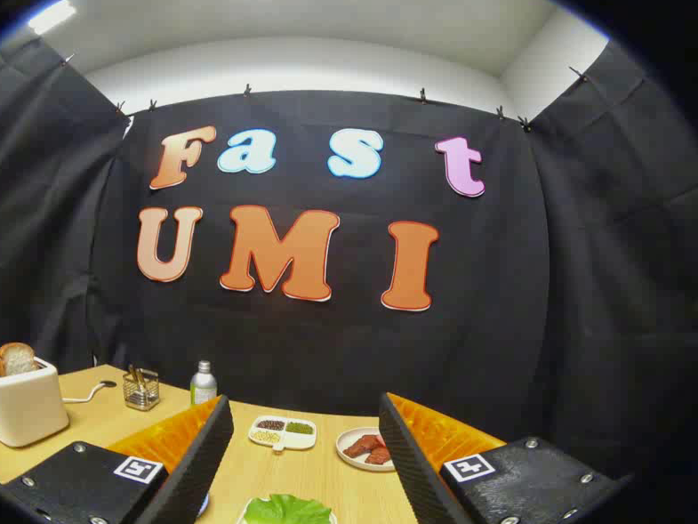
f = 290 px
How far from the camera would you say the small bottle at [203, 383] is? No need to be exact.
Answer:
Roughly 55 cm from the viewpoint.
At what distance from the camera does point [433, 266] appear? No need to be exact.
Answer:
Approximately 94 cm.
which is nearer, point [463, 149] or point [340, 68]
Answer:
Closer: point [463, 149]
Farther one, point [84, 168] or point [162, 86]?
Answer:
Point [162, 86].
